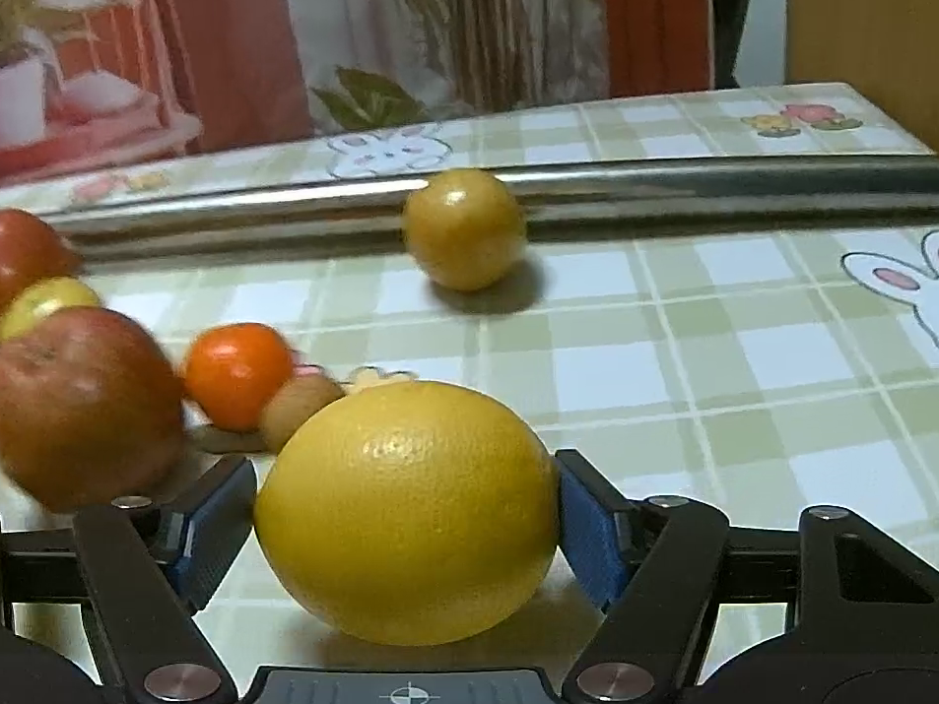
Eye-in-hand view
From the camera's viewpoint, on which side of the red apple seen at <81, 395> is the lemon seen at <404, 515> located: right or left?
Answer: right
If the photo were flipped vertically, which side would the red apple be on, left or right?
Answer: left
Suppose you tipped the photo onto its side so its top edge faced right. Which of the round tan fruit seen at <464, 225> or the lemon would sit nearer the left edge?
Answer: the lemon
